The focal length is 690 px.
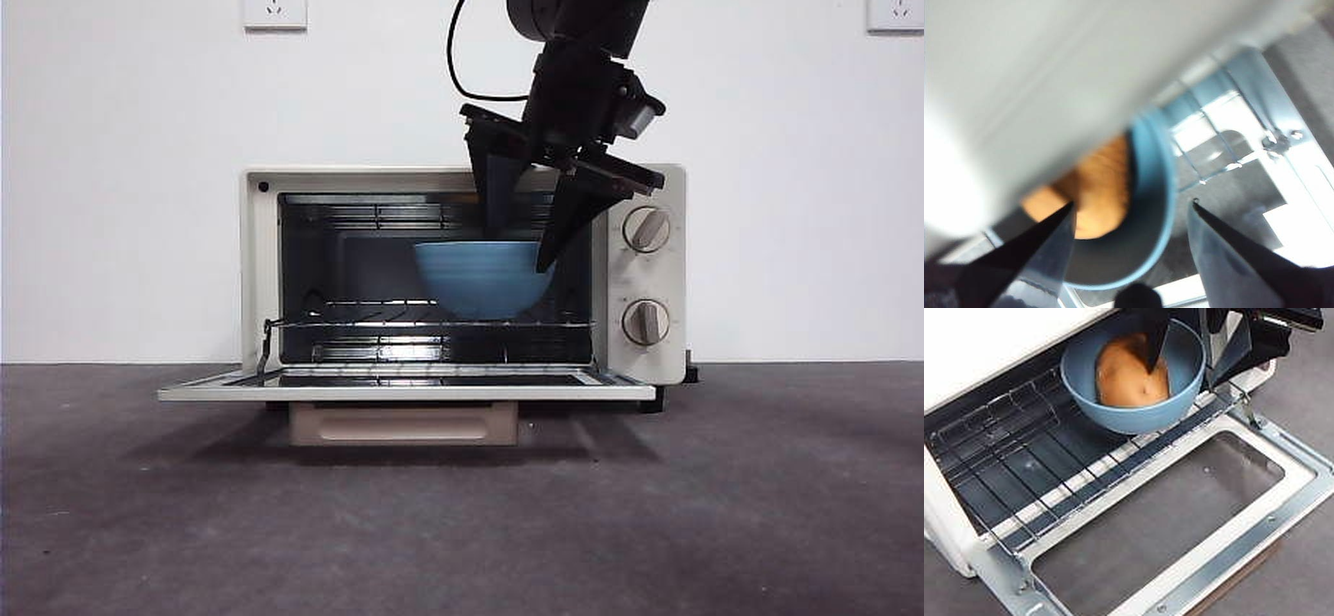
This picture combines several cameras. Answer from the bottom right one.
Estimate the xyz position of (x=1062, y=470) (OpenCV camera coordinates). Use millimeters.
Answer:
(-60, 8, 659)

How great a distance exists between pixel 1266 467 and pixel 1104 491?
0.162m

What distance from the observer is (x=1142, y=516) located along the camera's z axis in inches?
25.60

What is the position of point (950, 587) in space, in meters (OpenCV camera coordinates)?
(-0.152, 0.110, 0.632)

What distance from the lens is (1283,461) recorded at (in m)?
0.628

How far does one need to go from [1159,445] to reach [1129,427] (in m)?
0.058

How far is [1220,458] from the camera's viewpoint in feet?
2.239

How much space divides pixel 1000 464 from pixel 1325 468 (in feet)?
0.977

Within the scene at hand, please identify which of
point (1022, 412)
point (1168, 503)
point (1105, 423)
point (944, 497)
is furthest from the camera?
point (1022, 412)

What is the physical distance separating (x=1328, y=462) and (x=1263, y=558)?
105 mm

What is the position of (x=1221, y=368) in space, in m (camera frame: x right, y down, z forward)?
(0.080, -0.082, 0.605)

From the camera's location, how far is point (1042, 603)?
555 millimetres

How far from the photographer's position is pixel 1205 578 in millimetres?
539

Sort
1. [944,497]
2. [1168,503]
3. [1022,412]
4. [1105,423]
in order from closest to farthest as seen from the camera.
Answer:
1. [944,497]
2. [1105,423]
3. [1168,503]
4. [1022,412]

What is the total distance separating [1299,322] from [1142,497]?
0.225 meters

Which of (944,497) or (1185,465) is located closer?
(944,497)

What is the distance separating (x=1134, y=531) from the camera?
0.640 metres

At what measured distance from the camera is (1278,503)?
22.77 inches

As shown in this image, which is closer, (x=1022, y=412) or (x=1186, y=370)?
(x=1186, y=370)

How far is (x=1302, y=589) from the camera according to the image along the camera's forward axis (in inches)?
22.46

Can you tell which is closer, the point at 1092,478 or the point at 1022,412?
the point at 1092,478

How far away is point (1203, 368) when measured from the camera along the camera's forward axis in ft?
2.019

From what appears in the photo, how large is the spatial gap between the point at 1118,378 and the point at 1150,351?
0.128 ft
